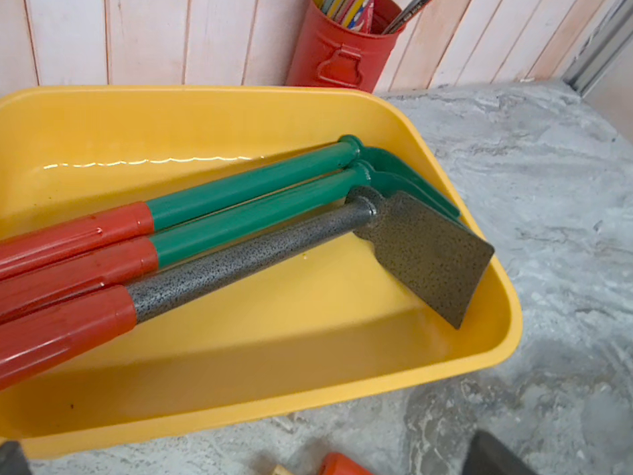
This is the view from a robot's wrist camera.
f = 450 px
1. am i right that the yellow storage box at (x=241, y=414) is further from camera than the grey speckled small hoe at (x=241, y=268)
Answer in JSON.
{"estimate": false}
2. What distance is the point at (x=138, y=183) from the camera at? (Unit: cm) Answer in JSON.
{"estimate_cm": 35.8}
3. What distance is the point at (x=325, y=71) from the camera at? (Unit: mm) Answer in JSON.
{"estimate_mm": 424}
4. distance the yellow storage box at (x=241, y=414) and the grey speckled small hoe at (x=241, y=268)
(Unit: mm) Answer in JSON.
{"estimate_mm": 92}
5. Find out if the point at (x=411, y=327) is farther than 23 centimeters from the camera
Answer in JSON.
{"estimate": true}
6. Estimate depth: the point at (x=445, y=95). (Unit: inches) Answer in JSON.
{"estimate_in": 23.2}
